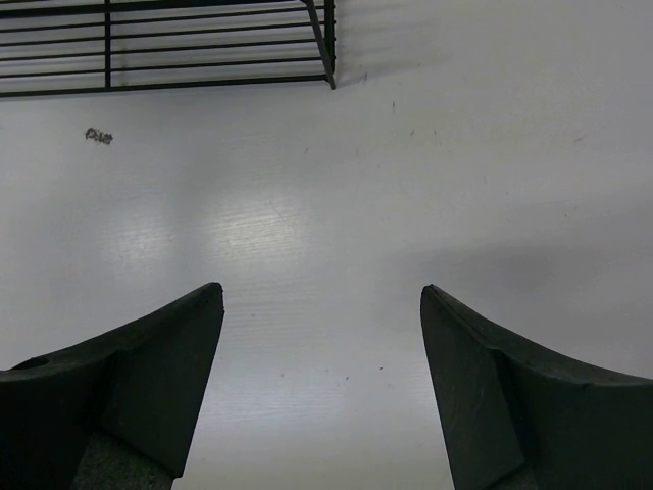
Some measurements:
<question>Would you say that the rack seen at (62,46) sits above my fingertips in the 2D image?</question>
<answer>yes</answer>
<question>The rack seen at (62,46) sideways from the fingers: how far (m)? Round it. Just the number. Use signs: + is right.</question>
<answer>-0.26</answer>
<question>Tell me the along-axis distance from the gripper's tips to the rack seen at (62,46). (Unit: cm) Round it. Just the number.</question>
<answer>31</answer>
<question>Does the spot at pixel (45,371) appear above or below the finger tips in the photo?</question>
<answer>below</answer>
